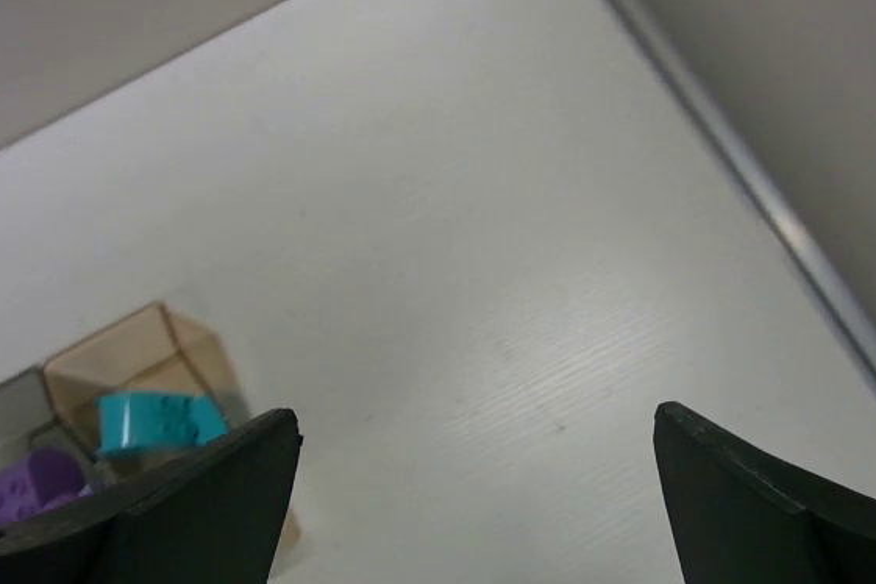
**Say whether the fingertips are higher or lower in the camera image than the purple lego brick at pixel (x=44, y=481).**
higher

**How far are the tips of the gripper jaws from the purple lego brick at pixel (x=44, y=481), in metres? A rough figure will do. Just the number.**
0.36

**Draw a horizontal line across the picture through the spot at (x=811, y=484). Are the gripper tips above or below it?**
above

